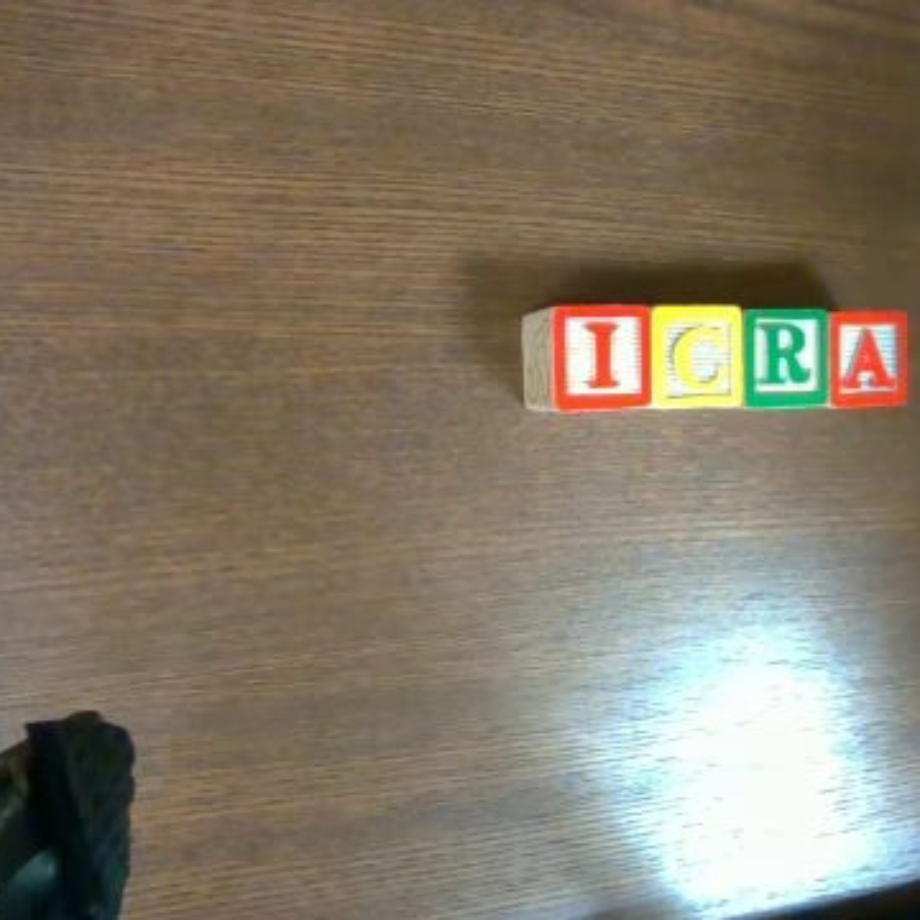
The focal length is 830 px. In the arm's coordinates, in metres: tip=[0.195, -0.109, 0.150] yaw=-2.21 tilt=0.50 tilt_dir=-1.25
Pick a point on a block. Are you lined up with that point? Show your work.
Block: at (696, 330)
Spot straight below the gripper: (375, 544)
Offset right in the image ≈ 0.090 m
Offset up in the image ≈ 0.065 m
Image right, in the arm's axes = (cos(yaw), sin(yaw)) = (cos(-2.21), sin(-2.21)) = (-0.597, -0.803)
Image up, in the arm's axes = (-sin(yaw), cos(yaw)) = (0.803, -0.597)
Move = offset right × image right + offset up × image up = 0.090 × (-0.597, -0.803) + 0.065 × (0.803, -0.597) = (-0.002, -0.111) m
Goal = tip + move = (0.195, -0.109) + (-0.002, -0.111) = (0.193, -0.220) m
Length of the move = √((-0.002)² + (-0.111)²) = 0.111 m
Lined up (within 0.02 m)? 0.111 ≥ 0.02, so no
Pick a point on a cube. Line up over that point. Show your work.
Cube: at (785, 333)
Spot straight below the gripper: (375, 544)
Offset right in the image ≈ 0.121 m
Offset up in the image ≈ 0.065 m
Image right, in the arm's axes = (cos(yaw), sin(yaw)) = (cos(-2.21), sin(-2.21)) = (-0.597, -0.803)
Image up, in the arm's axes = (-sin(yaw), cos(yaw)) = (0.803, -0.597)
Move = offset right × image right + offset up × image up = 0.121 × (-0.597, -0.803) + 0.065 × (0.803, -0.597) = (-0.020, -0.136) m
Goal = tip + move = (0.195, -0.109) + (-0.020, -0.136) = (0.175, -0.245) m
Length of the move = √((-0.020)² + (-0.136)²) = 0.137 m
Lined up before moving (within 0.02 m)? 0.137 ≥ 0.02, so no
